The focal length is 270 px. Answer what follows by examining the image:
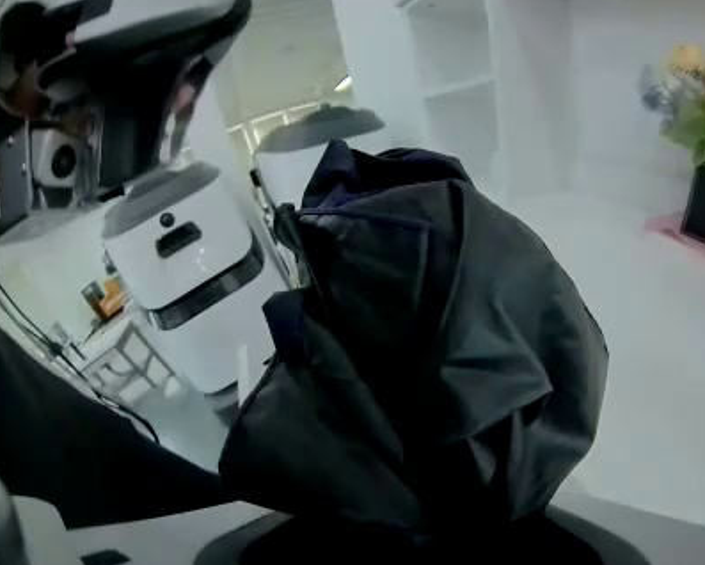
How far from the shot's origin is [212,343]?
3.160 ft

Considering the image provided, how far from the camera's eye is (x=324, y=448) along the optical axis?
0.065 metres

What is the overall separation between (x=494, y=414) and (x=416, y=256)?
0.156 feet

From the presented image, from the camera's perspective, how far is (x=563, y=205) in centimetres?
43.4

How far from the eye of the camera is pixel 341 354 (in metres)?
0.074

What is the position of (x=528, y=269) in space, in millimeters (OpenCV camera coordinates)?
(49, -6, 66)

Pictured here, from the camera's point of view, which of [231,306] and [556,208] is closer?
[556,208]

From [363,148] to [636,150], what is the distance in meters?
0.871

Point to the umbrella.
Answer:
(434, 338)

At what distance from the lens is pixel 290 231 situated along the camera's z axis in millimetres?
94

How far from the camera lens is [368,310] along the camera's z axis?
0.077 meters

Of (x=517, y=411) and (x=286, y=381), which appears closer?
(x=517, y=411)

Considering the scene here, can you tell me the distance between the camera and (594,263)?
0.802 feet

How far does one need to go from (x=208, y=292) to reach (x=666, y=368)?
111.6 cm

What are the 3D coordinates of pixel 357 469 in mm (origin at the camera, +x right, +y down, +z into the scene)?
(-1, 49, 61)

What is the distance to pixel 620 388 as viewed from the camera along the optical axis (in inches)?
4.47

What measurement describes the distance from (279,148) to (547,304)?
43.86 inches

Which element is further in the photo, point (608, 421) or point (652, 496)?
point (608, 421)
